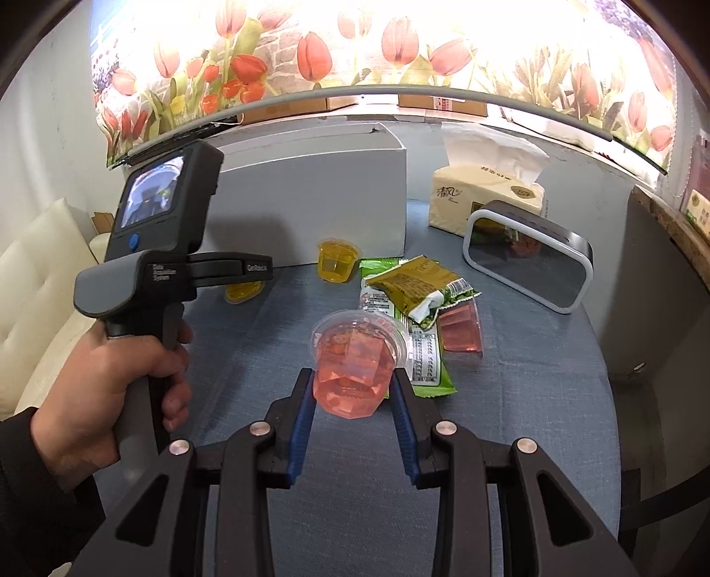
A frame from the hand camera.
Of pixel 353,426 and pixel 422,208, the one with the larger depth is pixel 422,208.
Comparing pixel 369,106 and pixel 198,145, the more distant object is pixel 369,106.
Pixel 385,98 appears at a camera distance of 575 mm.
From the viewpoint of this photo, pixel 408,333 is 194 mm away.
